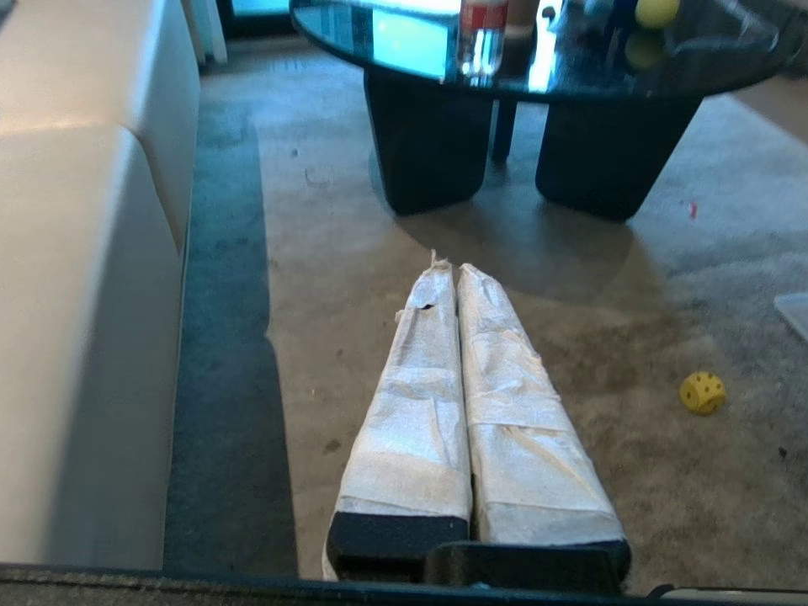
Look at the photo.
**Question:** The yellow die — how wide is it in reality? Report lengths in centimeters.
**Answer:** 6.8 centimetres

**Question:** Could you estimate how far the yellow die is from the camera? Report lengths in centimeters.
**Answer:** 86.3 centimetres

